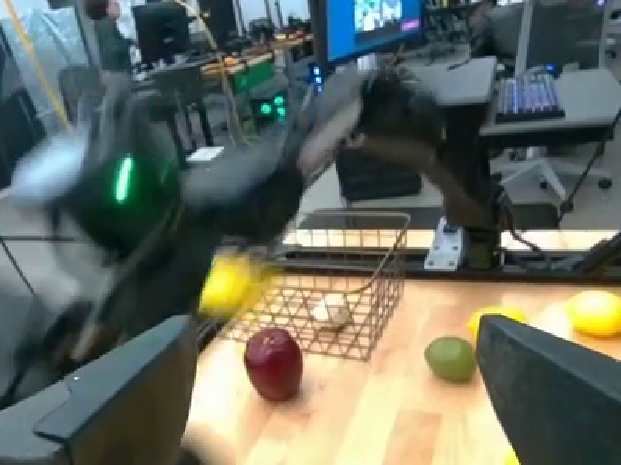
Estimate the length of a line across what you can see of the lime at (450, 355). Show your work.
Actual size ≈ 5.0 cm
Edges: (450, 337), (450, 381)
Apparent size = 381 - 337 = 44 px
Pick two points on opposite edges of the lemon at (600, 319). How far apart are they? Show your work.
Actual size ≈ 5.7 cm
Edges: (600, 290), (600, 337)
Apparent size = 337 - 290 = 47 px
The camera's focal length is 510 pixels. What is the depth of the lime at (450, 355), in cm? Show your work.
Depth = focal length * actual size / apparent size = 510 * 5.0 / 44 = 58.0 cm
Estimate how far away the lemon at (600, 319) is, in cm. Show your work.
Depth = focal length * actual size / apparent size = 510 * 5.7 / 47 = 61.9 cm
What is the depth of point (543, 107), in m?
1.277
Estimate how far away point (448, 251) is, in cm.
81.5
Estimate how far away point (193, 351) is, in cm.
10.5
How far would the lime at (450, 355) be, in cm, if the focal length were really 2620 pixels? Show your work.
Depth = focal length * actual size / apparent size = 2620 * 5.0 / 44 = 297.7 cm
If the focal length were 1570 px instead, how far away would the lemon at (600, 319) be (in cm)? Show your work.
Depth = focal length * actual size / apparent size = 1570 * 5.7 / 47 = 190.4 cm
